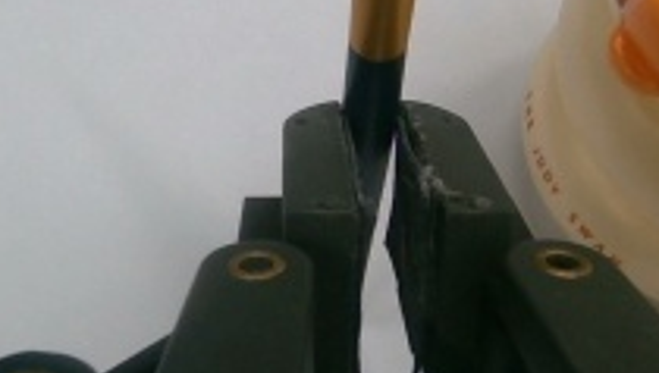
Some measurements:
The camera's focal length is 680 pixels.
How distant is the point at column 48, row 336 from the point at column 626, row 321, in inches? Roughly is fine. about 6 in
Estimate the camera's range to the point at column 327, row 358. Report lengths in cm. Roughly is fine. about 9 cm
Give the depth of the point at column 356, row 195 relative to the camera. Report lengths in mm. about 85 mm
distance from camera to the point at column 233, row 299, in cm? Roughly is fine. about 7 cm
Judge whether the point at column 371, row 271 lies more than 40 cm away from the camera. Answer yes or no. no
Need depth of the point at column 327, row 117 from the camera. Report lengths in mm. about 106 mm
